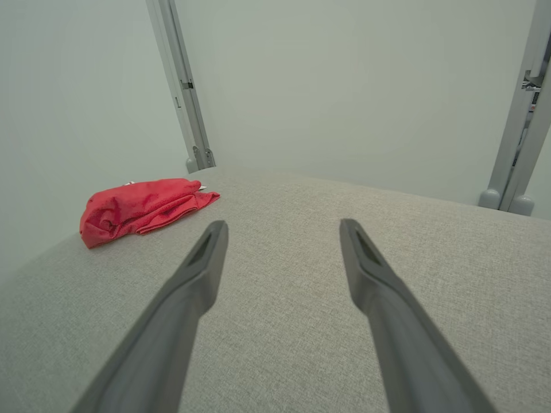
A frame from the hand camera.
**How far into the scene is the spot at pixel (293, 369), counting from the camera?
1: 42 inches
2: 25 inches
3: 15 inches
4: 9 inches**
4

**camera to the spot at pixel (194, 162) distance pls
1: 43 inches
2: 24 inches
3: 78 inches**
1

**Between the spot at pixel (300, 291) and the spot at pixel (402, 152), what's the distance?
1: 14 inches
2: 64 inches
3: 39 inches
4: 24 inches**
4

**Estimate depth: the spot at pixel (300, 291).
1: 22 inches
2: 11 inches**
2

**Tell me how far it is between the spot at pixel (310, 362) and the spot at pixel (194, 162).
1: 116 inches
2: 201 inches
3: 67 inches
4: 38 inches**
4

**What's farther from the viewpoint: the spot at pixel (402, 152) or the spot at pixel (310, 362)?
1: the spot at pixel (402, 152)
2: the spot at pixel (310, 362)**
1

